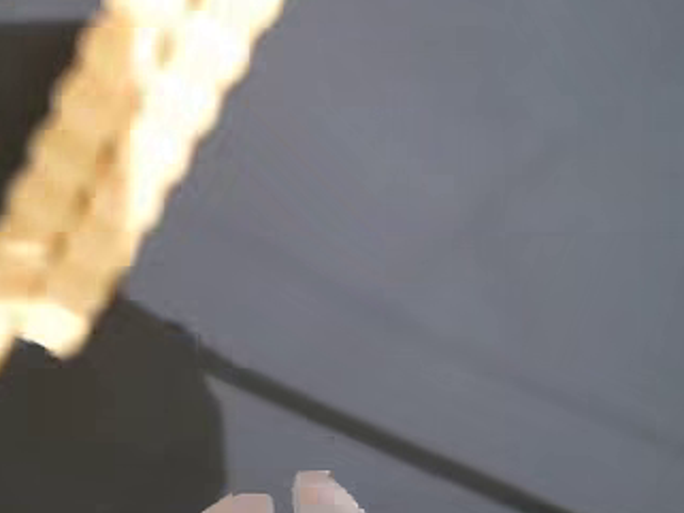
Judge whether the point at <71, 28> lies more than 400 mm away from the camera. No.
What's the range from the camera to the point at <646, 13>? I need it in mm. Roughly 178 mm.
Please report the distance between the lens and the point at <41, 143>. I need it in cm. 19.2 cm or so.
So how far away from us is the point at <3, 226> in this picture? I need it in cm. It's 20.0 cm away.
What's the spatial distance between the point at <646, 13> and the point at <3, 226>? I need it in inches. Just about 4.6 in.
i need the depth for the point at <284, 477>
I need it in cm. I'd say 22.0 cm.
